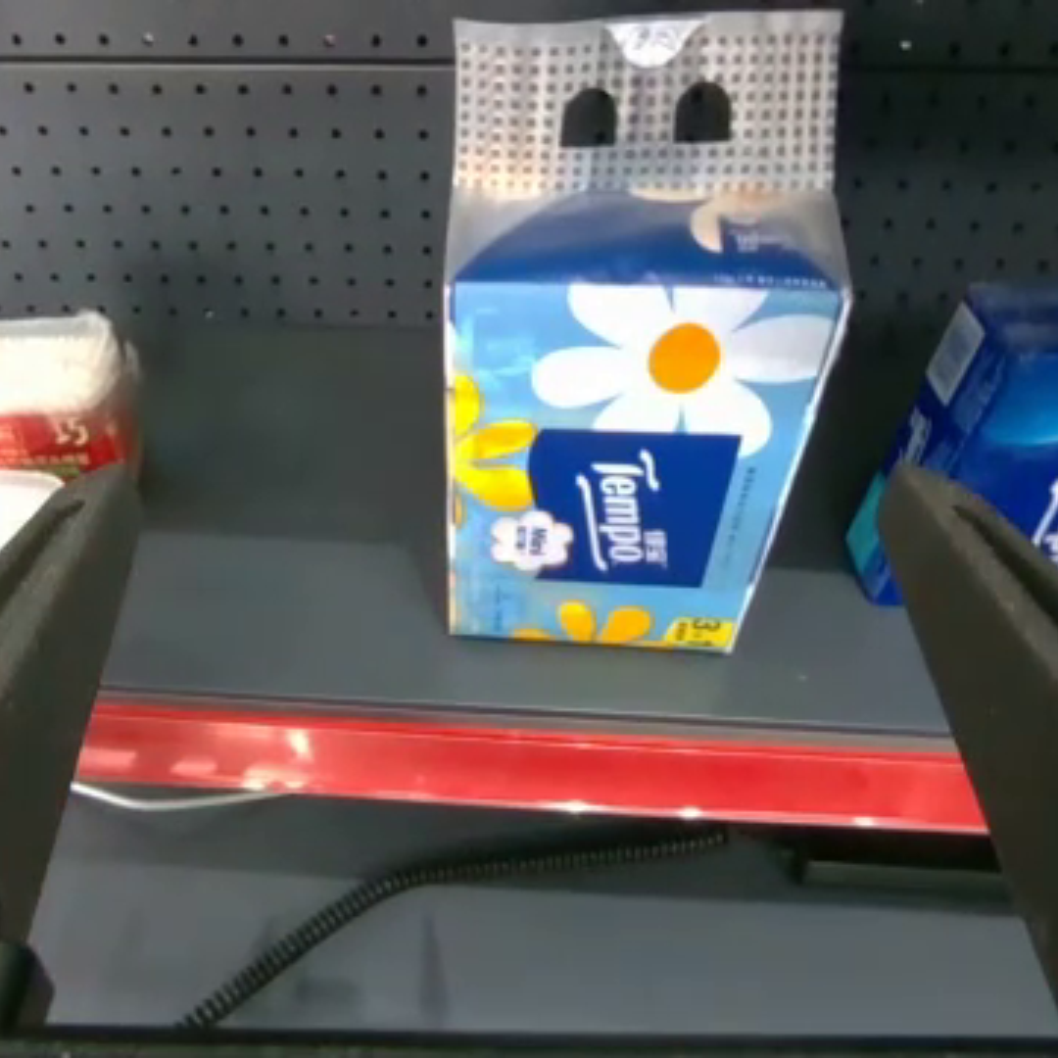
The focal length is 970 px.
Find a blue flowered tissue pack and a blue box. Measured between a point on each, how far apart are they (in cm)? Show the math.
Blue flowered tissue pack: pixel (645, 239), depth ≈ 32.7 cm
Blue box: pixel (645, 310), depth ≈ 32.4 cm
Difference in the image plane ≈ 2.5 cm
Depth difference = 32.7 − 32.4 = 0.3 cm
Straight-line distance = √(difference in the image plane² + depth difference²) = √(2.5² + 0.3²) = 2.5 cm
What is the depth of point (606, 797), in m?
0.448
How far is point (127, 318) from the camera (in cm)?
65.5
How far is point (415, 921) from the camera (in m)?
0.771
